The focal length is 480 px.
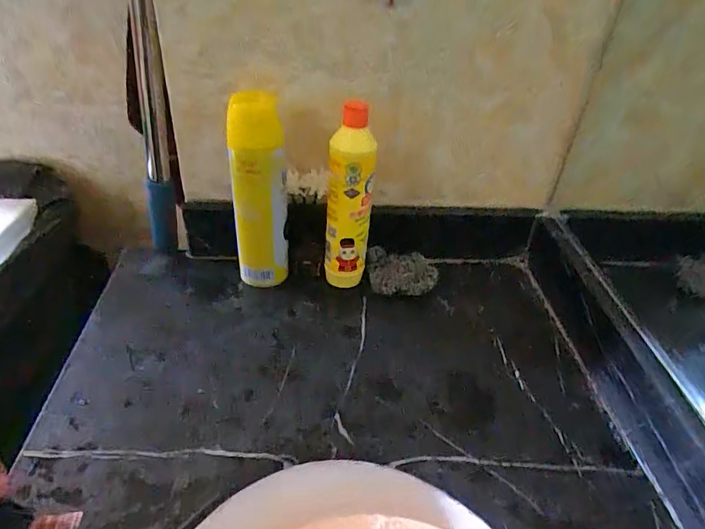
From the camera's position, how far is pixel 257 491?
1.460 ft

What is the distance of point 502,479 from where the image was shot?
444 millimetres

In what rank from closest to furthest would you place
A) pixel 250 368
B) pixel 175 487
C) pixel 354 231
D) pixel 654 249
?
pixel 175 487
pixel 250 368
pixel 354 231
pixel 654 249

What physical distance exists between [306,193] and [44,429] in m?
0.37

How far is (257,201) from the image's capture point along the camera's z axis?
0.55 m

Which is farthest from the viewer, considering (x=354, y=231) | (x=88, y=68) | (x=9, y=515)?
(x=88, y=68)

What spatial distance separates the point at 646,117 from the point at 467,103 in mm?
222

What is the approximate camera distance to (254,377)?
0.52 m

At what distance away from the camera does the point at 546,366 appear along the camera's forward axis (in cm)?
55.0

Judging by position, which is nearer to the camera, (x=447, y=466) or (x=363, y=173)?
(x=447, y=466)

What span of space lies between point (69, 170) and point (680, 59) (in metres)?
1.02

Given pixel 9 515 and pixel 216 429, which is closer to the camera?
pixel 9 515

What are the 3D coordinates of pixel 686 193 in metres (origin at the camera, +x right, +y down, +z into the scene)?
(0.475, -0.101, 0.687)

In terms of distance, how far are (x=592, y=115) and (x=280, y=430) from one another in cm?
53.1

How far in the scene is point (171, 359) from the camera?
54.6 centimetres

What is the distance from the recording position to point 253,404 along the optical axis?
1.612 ft

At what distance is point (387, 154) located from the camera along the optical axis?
596mm

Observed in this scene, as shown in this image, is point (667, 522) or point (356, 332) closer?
point (667, 522)

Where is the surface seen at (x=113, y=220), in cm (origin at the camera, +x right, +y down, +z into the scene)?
(-47.4, -8.8, 96.0)

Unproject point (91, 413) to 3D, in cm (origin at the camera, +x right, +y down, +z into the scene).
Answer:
(-25.9, 14.7, 47.8)

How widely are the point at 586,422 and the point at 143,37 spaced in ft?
2.12

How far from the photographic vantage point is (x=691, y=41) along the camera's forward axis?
21.05 inches

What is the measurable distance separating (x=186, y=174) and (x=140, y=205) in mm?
357
